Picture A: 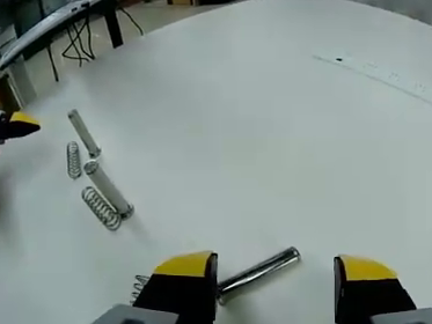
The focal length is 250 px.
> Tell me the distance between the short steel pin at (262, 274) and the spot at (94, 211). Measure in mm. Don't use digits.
one hundred fifty-two millimetres
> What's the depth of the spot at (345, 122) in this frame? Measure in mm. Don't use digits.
two hundred twenty-four millimetres
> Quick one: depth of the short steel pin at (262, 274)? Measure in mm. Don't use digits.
one hundred thirty-six millimetres
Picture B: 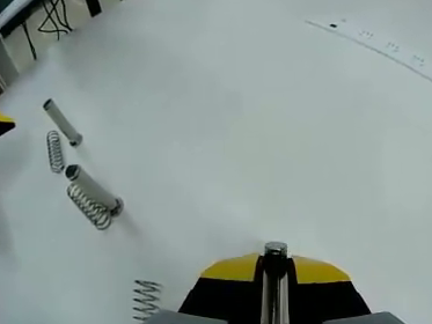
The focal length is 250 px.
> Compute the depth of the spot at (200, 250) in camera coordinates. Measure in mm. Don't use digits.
one hundred fifty-seven millimetres
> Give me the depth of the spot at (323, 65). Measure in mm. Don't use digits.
two hundred thirty-seven millimetres
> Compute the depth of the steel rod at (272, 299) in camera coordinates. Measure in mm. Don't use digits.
one hundred sixteen millimetres
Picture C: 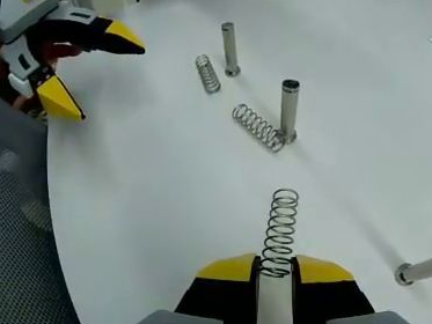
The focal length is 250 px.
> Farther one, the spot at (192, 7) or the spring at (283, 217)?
the spot at (192, 7)
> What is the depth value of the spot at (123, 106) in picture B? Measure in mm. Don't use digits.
two hundred forty-six millimetres
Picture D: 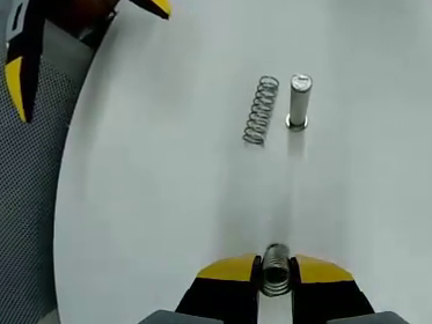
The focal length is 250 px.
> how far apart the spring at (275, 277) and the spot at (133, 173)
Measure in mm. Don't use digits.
one hundred forty-one millimetres
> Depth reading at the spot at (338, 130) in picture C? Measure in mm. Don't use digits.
one hundred ninety millimetres
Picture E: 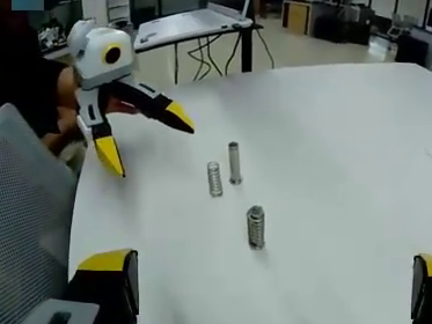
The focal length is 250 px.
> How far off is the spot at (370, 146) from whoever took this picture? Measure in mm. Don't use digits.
three hundred forty-two millimetres
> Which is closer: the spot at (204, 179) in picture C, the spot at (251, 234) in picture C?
the spot at (251, 234) in picture C
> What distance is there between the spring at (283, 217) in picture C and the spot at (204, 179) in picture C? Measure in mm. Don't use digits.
sixty-five millimetres
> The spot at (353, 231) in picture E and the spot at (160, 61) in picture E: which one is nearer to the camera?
the spot at (353, 231) in picture E
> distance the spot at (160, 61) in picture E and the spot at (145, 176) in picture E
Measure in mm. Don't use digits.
three thousand three hundred sixty millimetres
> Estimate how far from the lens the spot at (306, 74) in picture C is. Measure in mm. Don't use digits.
two hundred thirty-one millimetres
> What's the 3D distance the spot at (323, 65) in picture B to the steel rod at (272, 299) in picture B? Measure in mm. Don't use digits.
two hundred thirty-seven millimetres
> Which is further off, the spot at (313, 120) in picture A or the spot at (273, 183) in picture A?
the spot at (313, 120) in picture A
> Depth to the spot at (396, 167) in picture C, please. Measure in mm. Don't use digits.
one hundred sixty-one millimetres
